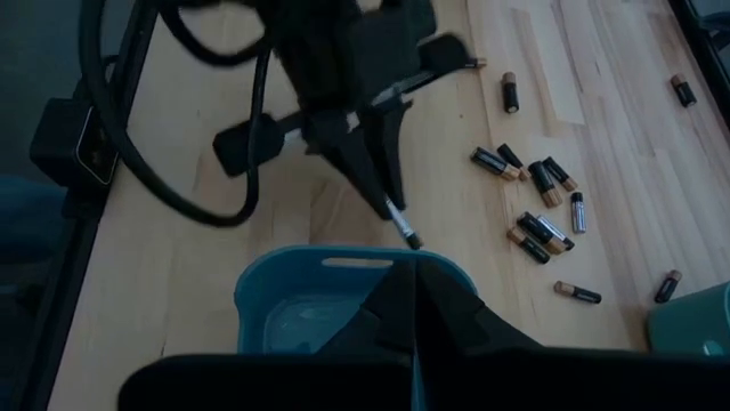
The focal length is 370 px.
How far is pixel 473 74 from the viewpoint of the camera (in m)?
0.42

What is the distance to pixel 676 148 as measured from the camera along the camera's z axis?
466 mm

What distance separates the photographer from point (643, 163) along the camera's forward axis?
0.44m

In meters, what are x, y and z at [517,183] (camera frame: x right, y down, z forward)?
(0.150, -0.024, 0.375)

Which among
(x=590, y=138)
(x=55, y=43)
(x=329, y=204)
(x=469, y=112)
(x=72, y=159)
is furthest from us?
(x=55, y=43)

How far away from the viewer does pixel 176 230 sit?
273mm

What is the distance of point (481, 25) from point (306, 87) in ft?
1.07

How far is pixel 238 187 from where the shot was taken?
0.979 ft

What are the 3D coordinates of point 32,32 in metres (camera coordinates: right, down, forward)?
(-0.956, -0.496, 1.051)

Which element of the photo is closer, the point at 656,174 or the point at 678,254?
the point at 678,254

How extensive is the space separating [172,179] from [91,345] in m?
0.12

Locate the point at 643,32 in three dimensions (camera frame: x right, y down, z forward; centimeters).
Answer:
(41.4, -26.2, 55.3)

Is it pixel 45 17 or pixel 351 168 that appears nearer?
pixel 351 168

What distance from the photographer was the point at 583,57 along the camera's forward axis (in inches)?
19.19

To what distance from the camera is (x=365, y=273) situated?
260 mm

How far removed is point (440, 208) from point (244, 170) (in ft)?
0.62

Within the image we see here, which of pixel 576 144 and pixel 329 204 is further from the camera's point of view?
pixel 576 144

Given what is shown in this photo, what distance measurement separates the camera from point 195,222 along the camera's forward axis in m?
0.28

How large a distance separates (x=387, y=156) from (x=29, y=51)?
1294 mm

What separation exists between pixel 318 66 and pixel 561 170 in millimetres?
288

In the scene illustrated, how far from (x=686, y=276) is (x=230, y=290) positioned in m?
0.45

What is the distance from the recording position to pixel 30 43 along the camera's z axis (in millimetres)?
1039

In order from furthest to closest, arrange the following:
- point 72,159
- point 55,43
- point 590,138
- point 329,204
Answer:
point 55,43 → point 590,138 → point 329,204 → point 72,159
